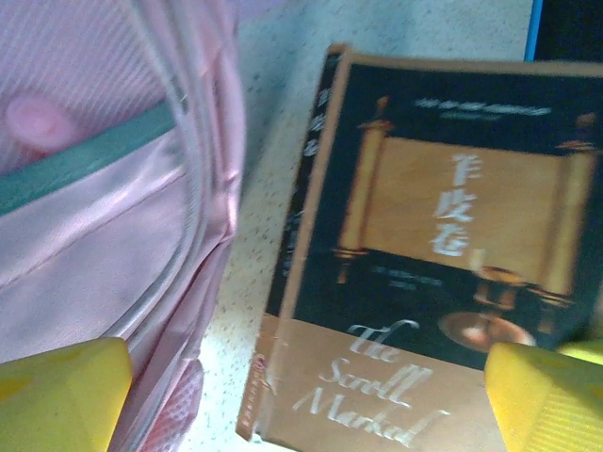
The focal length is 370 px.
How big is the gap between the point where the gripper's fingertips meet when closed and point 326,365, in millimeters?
91

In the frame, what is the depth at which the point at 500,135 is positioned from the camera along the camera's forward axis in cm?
17.0

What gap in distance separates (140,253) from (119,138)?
0.04m

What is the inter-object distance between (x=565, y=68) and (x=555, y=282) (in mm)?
98

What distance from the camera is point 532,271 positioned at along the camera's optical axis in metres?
0.16

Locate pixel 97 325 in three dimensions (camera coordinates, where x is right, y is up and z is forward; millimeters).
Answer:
(-71, -35, 127)

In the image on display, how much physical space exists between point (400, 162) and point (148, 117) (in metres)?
0.11

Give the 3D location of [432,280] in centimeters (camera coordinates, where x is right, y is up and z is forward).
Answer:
(6.1, -2.6, 17.1)

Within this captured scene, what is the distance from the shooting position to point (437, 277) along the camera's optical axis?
0.17 m

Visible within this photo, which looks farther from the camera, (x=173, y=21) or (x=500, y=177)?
(x=500, y=177)

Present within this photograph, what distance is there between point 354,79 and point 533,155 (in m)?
0.09

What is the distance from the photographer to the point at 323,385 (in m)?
0.18

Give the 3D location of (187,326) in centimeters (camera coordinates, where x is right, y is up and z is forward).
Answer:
(-5.3, -4.7, 17.1)

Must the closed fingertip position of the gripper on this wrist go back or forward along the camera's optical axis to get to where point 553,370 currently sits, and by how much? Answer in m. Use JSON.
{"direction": "back", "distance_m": 0.020}

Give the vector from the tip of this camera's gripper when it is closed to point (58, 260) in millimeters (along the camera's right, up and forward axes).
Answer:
(-79, 23, 23)

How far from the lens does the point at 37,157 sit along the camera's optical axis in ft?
0.36

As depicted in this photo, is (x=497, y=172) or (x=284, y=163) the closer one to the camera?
(x=497, y=172)

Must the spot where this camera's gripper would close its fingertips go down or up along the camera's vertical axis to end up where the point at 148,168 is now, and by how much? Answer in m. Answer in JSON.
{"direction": "up", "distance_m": 0.055}

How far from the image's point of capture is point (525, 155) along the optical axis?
0.549 ft

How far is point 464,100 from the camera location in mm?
174

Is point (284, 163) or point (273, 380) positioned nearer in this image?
point (273, 380)

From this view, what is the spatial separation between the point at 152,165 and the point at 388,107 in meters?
0.11

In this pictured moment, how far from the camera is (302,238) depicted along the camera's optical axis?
7.19 inches

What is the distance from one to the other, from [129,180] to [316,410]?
0.14 m

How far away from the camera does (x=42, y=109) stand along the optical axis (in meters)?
0.11

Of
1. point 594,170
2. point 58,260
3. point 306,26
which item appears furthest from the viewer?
point 306,26

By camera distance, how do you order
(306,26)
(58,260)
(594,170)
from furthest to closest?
1. (306,26)
2. (594,170)
3. (58,260)
